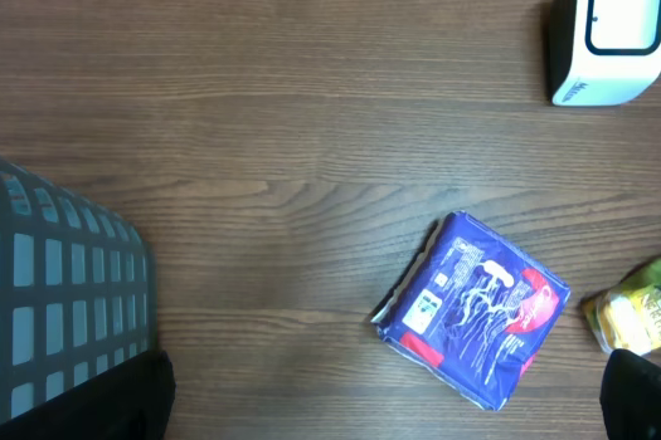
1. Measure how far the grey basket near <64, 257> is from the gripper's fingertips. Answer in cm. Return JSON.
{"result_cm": 22.6}
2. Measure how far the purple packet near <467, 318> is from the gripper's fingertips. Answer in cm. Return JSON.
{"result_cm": 25.5}
